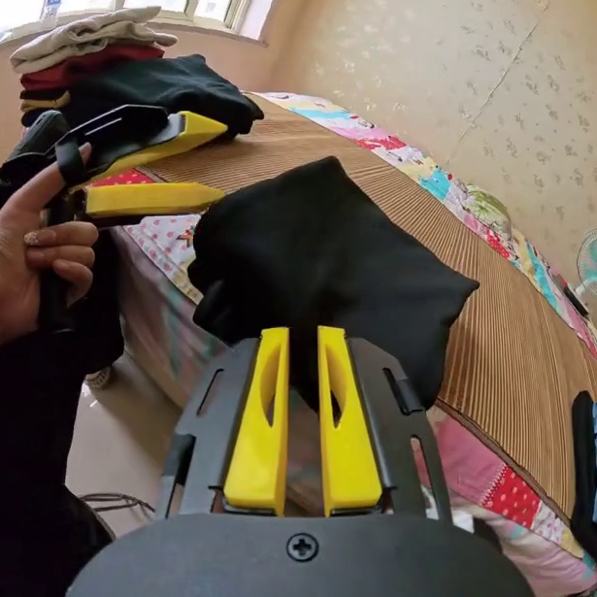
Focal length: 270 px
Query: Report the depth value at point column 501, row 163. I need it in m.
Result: 1.3 meters
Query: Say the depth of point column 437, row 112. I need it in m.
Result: 1.4 meters
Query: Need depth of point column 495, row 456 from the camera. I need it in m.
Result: 0.3 meters
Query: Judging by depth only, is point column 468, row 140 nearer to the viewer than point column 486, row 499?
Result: no
